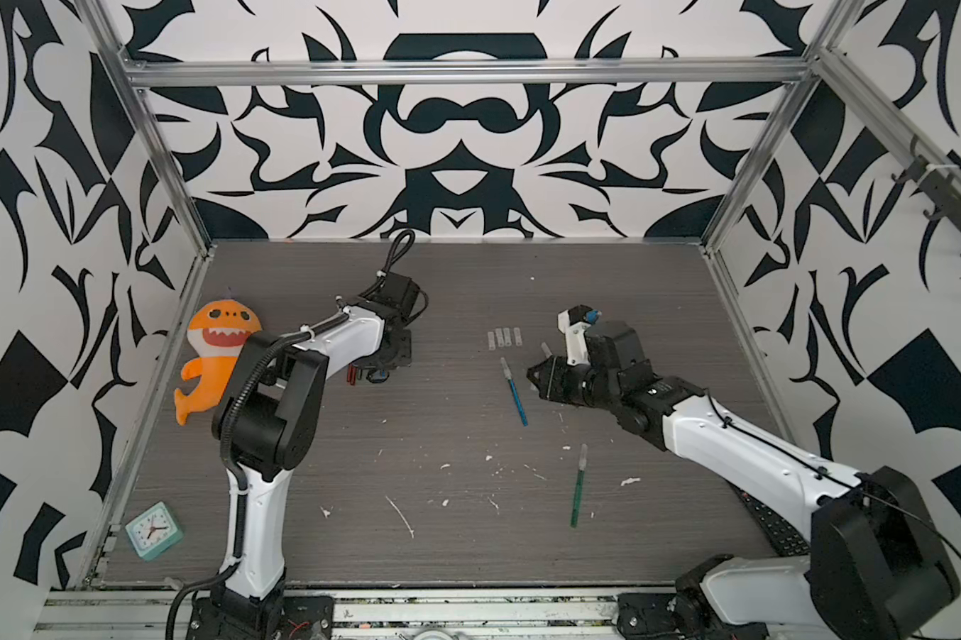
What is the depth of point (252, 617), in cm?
64.2
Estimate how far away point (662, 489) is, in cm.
87.7
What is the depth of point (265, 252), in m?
1.26
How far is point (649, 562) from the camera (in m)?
0.82
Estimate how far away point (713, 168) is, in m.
1.14
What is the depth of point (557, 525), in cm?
84.7
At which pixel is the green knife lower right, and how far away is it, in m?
(583, 462), 0.897 m
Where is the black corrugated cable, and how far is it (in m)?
(228, 565), 0.634 m
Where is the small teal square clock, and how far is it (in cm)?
(155, 532), 81.4 cm
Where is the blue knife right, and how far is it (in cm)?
(518, 403), 97.6 cm
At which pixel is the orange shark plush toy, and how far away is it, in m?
(217, 333), 0.959 m
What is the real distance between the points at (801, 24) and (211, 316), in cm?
113.1
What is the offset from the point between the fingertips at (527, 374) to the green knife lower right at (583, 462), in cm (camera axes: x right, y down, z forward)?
9.7, 15.0, 2.6
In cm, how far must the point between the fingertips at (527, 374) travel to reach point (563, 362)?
10.7
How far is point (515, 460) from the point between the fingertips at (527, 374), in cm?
15.7
